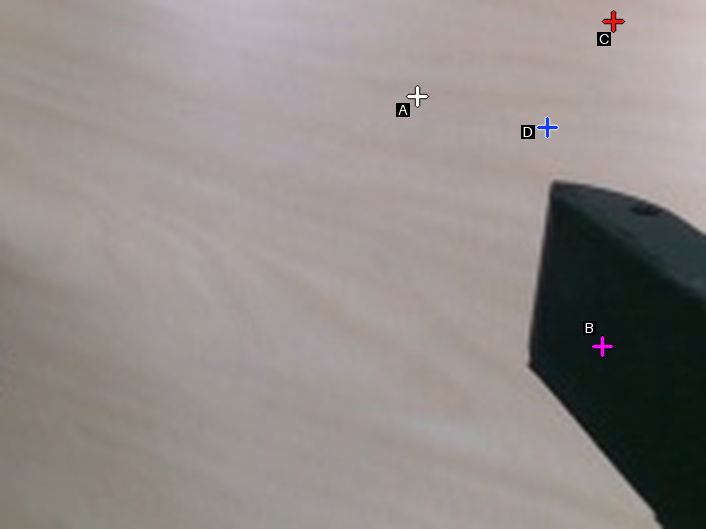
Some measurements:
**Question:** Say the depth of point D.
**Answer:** 287 mm

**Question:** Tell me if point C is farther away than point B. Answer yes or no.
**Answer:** yes

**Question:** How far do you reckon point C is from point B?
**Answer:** 251 mm

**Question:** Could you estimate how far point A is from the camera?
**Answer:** 296 mm

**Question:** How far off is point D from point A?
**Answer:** 43 mm

